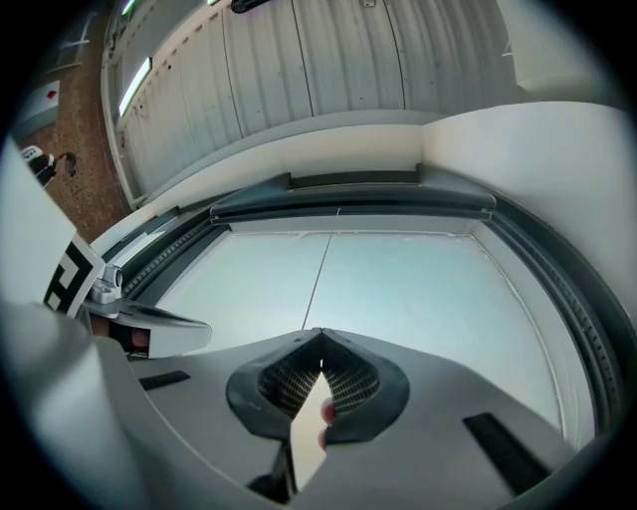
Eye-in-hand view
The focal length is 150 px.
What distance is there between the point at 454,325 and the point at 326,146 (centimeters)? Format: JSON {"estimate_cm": 107.6}
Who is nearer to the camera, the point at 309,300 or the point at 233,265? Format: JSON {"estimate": "point at 309,300"}
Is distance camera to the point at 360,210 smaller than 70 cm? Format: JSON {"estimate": true}
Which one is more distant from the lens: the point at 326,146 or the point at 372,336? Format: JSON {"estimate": "point at 326,146"}
